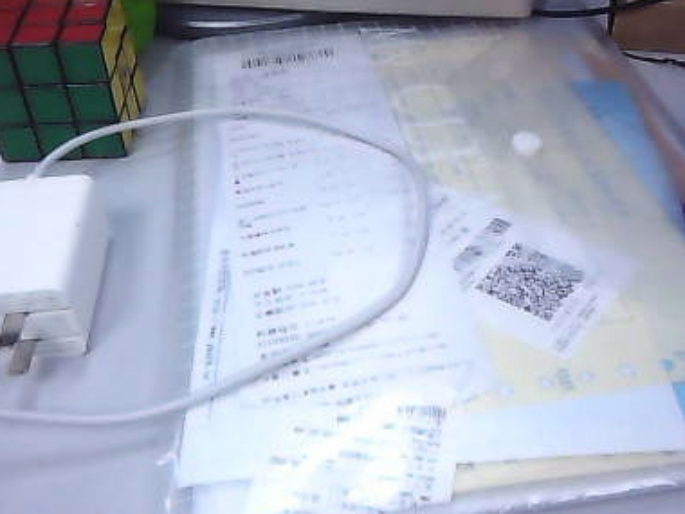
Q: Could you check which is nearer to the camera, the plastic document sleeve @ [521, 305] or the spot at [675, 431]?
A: spot at [675, 431]
